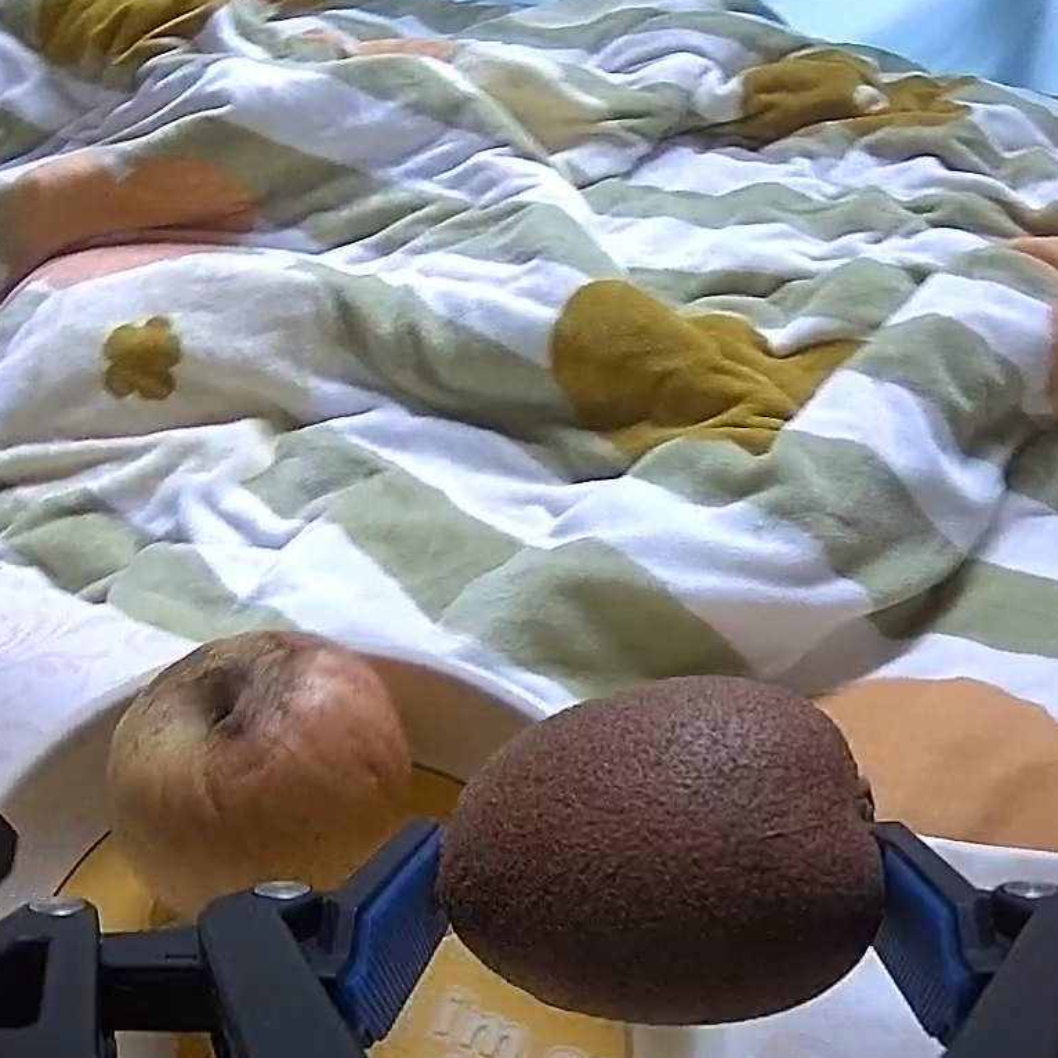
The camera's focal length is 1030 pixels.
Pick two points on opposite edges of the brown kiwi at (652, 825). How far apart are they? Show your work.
True size ≈ 4.3 cm
Endpoints: (634, 686), (680, 1026)
Apparent size = √((680 - 634)² + (1026 - 686)²) = 343 px
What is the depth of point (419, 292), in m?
0.66
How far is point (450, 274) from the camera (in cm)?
67.1
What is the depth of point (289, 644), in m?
0.22
